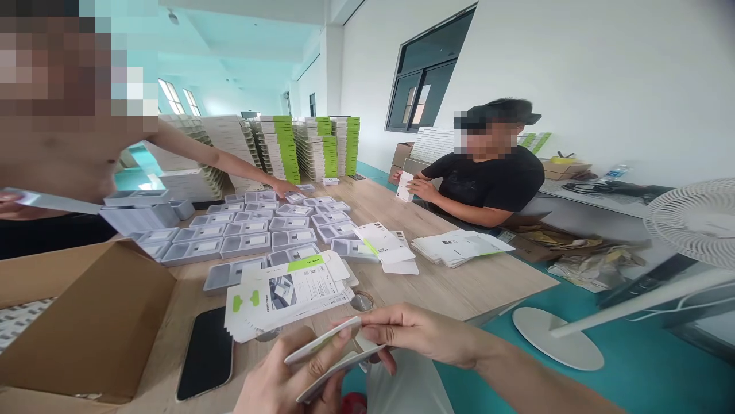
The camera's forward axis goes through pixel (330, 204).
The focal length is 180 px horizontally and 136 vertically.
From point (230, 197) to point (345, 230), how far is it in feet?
2.088

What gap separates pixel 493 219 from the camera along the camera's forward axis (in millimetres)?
722

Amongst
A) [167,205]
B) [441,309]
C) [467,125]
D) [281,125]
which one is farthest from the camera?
[281,125]

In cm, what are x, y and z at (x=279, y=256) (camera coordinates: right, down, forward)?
(-14.6, 19.6, 50.6)

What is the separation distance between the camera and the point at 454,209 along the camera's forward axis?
2.446 ft

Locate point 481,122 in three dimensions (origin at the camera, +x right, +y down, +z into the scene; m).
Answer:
(0.604, -0.433, 0.713)

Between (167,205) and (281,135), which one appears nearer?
(167,205)

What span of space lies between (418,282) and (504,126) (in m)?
0.821

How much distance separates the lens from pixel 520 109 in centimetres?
63.4

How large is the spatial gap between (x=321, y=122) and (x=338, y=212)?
71.7 cm

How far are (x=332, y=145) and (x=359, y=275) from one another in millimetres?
906

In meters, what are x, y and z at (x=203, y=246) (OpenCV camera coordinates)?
(-0.392, 0.173, 0.547)

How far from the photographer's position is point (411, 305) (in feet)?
0.707

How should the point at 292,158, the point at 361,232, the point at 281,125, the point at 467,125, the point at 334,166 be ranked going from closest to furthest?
1. the point at 361,232
2. the point at 467,125
3. the point at 281,125
4. the point at 292,158
5. the point at 334,166

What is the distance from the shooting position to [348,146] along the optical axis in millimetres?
1123

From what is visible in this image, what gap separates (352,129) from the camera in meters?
1.065

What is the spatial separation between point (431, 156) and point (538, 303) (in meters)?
1.824

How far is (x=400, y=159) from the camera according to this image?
244.3 cm

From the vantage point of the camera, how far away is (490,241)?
1.837ft

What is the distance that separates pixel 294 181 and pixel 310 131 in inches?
15.04

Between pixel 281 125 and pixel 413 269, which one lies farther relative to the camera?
pixel 281 125

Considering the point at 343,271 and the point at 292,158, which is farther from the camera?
the point at 292,158

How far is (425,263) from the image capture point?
50.5 centimetres
